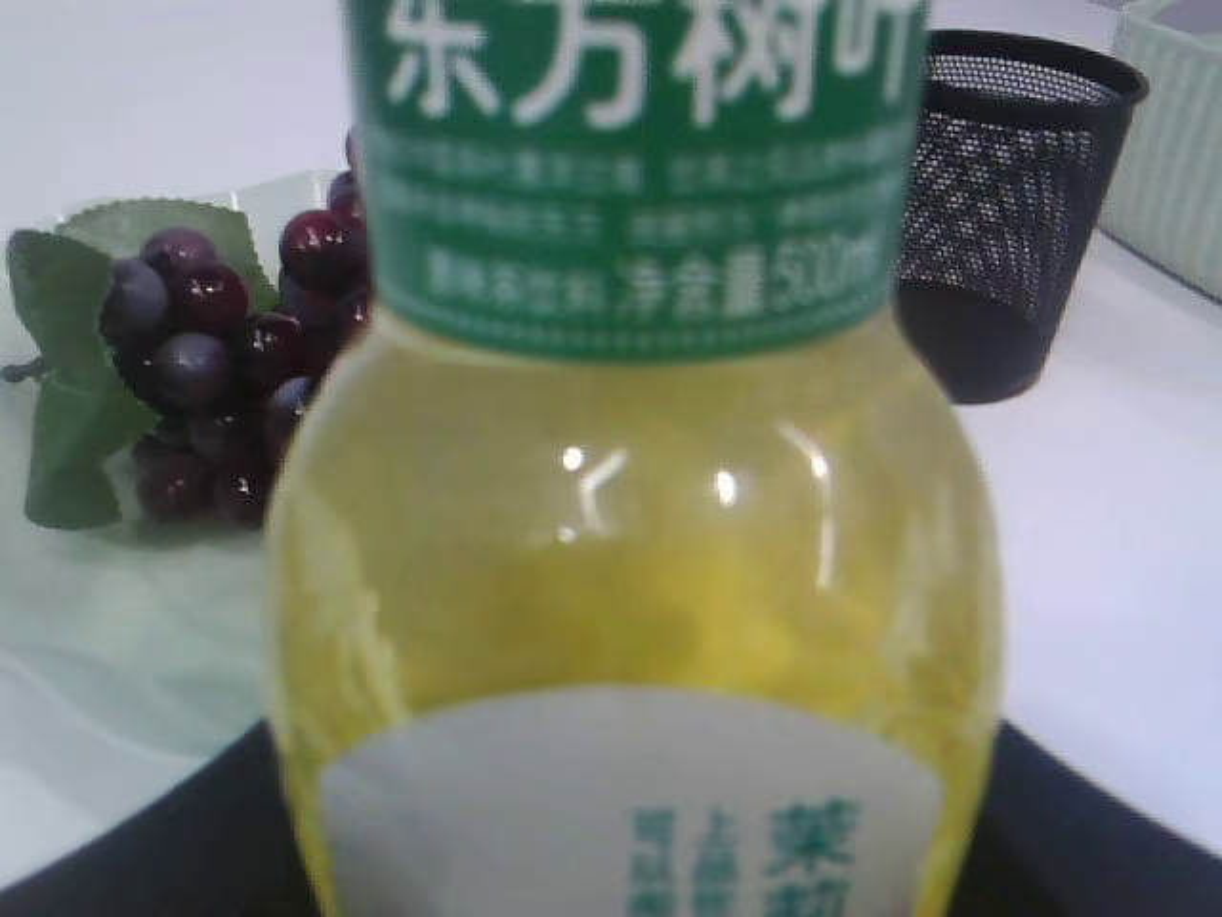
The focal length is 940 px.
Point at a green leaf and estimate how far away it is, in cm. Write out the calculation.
Pixel: (73, 478)
Edge pixels: (74, 241), (95, 525)
Span in the image = sqrt((95 - 74)^2 + (525 - 241)^2) = 285 px
Physical span ≈ 7.4 cm
Depth = focal length * physical span / span in the image = 940 * 7.4 / 285 = 24.4 cm
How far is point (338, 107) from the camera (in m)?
0.528
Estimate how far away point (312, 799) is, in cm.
7.6
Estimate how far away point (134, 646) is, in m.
0.221
